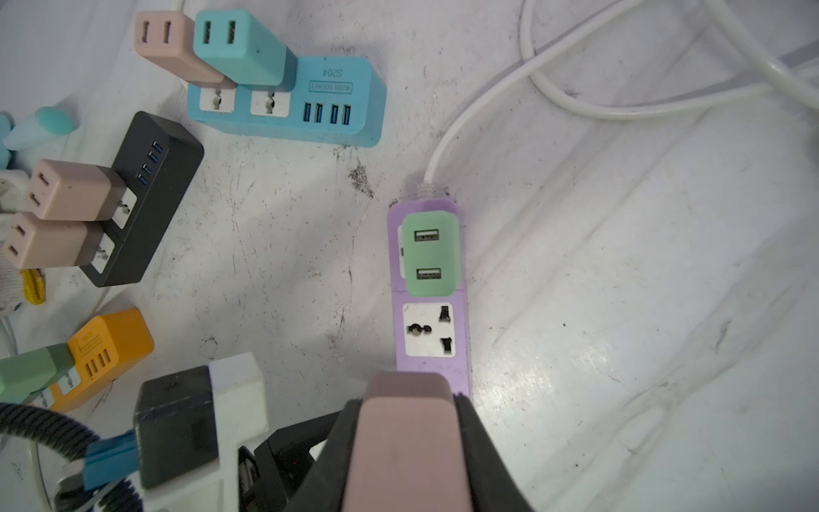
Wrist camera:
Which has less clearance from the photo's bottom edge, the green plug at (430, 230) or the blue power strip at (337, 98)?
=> The green plug.
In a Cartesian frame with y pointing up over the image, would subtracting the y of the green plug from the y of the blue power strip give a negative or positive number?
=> Positive.
